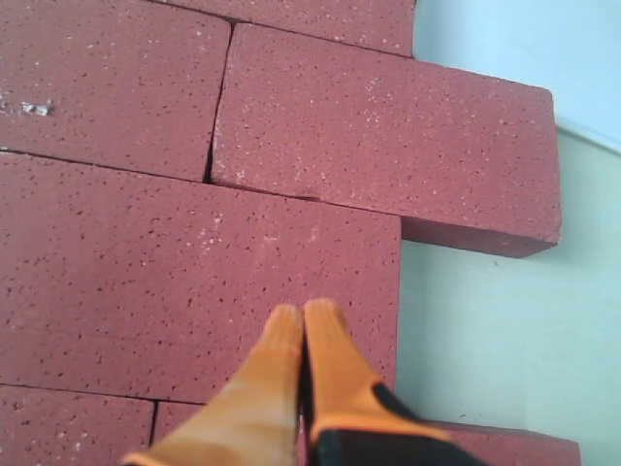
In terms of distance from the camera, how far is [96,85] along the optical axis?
292mm

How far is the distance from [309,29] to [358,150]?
0.307 ft

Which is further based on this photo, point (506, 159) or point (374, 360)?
point (506, 159)

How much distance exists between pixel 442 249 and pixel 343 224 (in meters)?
0.103

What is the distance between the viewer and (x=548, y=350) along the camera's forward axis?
0.349m

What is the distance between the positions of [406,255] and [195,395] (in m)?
0.176

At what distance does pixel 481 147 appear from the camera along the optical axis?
1.076ft

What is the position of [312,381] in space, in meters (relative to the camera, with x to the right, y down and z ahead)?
(0.001, 0.031, 0.089)

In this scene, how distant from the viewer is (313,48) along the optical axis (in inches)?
12.83

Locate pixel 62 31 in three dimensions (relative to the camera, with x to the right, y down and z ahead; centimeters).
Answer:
(-15.2, -11.1, 29.7)

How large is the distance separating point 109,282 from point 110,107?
0.346 feet

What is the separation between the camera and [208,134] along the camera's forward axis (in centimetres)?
29.5

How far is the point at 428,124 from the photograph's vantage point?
325mm

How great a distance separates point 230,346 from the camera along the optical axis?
26.0 centimetres

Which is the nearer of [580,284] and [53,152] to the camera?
[53,152]

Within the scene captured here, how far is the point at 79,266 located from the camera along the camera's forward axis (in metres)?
0.258

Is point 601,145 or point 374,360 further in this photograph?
point 601,145

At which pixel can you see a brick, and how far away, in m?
[195,273], 0.268 m
